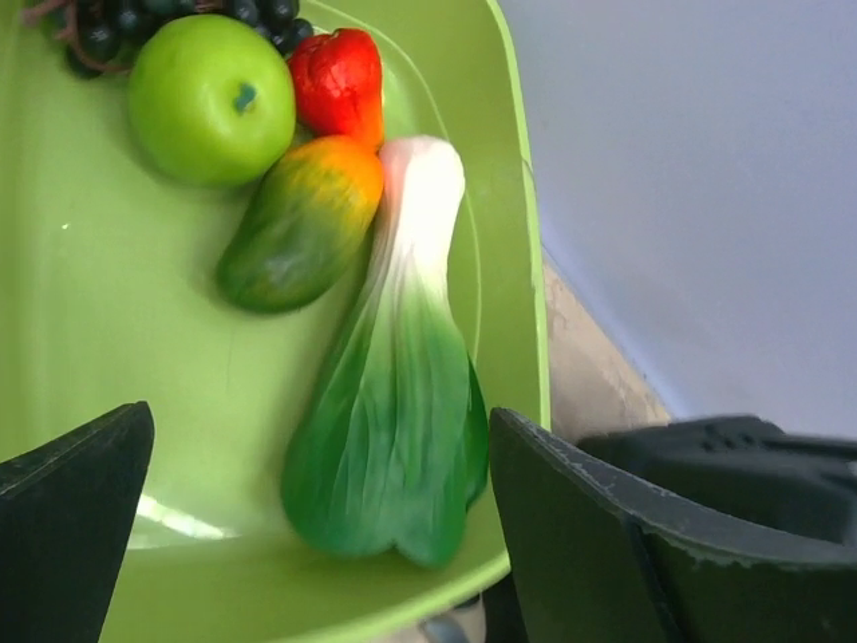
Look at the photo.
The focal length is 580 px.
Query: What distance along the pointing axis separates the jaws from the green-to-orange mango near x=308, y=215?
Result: 152 mm
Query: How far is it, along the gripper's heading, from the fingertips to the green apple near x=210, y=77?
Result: 166 mm
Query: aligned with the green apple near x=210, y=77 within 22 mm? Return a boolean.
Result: false
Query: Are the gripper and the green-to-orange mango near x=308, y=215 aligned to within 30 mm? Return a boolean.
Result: false
